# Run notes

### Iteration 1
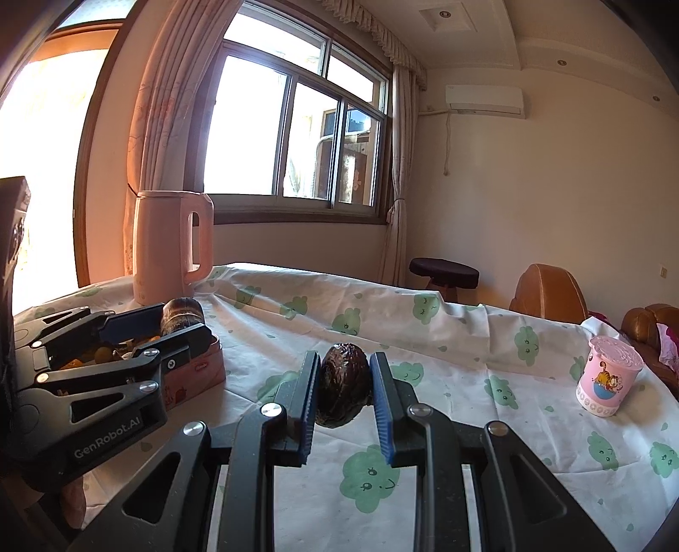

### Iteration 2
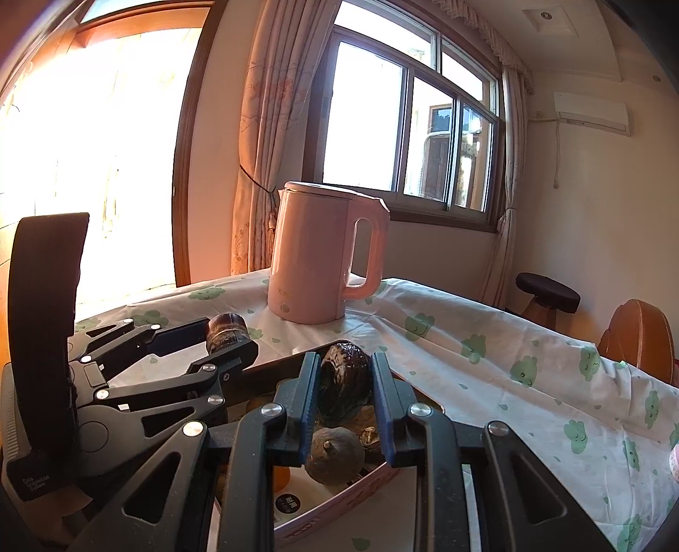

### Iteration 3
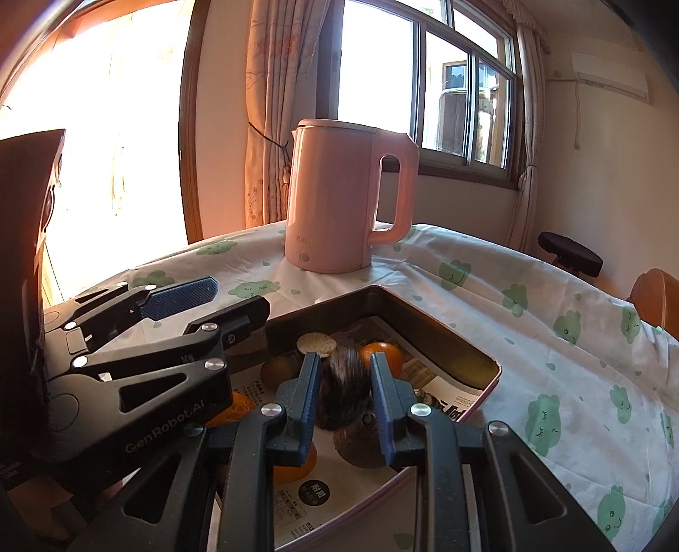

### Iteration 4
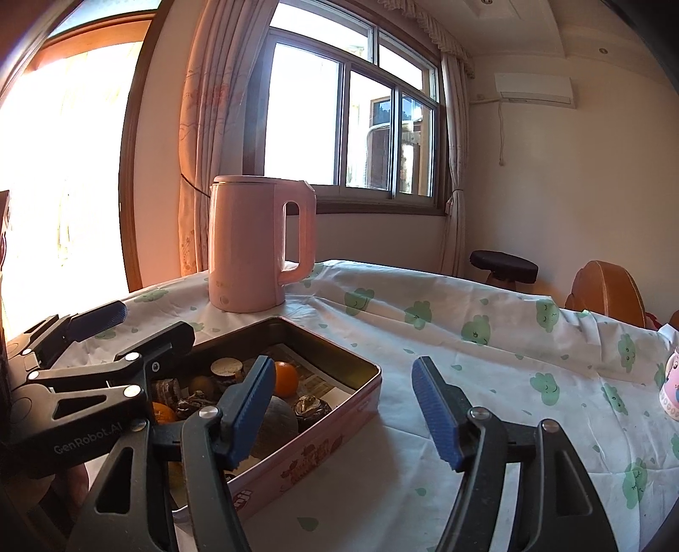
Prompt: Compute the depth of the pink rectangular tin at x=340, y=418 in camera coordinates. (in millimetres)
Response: 168 mm

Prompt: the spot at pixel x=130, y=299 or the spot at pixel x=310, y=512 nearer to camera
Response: the spot at pixel x=310, y=512

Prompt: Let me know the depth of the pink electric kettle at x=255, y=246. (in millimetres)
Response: 381 mm

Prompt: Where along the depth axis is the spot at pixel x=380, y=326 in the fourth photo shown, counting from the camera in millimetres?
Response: 362 mm

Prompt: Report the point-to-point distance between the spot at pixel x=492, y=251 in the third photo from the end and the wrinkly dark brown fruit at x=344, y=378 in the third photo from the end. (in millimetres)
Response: 2406 mm

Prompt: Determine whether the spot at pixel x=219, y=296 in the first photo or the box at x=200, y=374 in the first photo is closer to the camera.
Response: the box at x=200, y=374 in the first photo

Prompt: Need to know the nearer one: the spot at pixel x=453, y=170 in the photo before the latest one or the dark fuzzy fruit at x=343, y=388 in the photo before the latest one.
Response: the dark fuzzy fruit at x=343, y=388 in the photo before the latest one

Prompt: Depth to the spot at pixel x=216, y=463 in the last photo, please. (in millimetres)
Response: 55 mm

